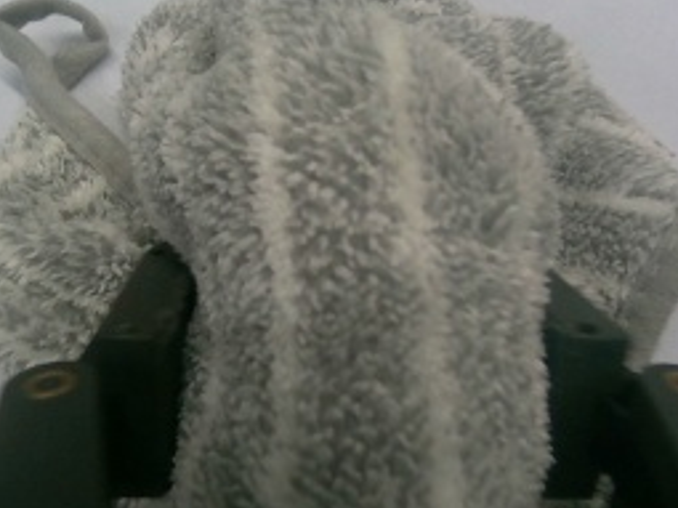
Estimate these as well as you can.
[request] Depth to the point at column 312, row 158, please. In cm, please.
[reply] It's 5.9 cm away.
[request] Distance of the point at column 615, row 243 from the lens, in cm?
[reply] I'd say 10.5 cm.
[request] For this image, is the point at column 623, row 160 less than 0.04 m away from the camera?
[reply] No
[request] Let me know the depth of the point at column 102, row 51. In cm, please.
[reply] Around 14.5 cm.
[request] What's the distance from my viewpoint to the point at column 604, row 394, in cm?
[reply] Depth: 7.4 cm.
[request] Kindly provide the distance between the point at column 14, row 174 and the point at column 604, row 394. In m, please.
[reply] approx 0.112 m
